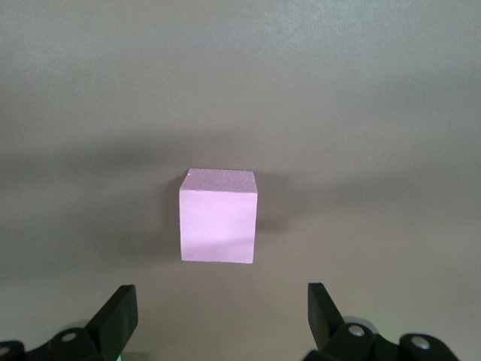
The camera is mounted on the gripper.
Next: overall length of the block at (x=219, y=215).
close to 79 millimetres

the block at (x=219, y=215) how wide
It measures about 56 millimetres.

